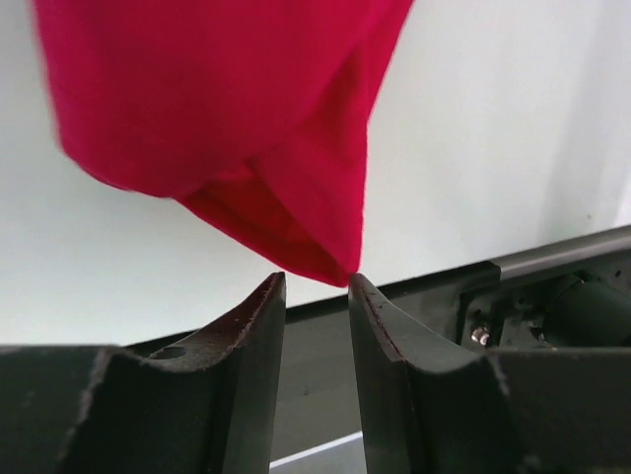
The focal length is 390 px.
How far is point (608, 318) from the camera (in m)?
0.264
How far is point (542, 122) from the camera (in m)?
0.239
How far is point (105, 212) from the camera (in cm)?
17.7
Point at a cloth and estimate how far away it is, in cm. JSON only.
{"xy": [182, 109], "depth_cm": 12.6}
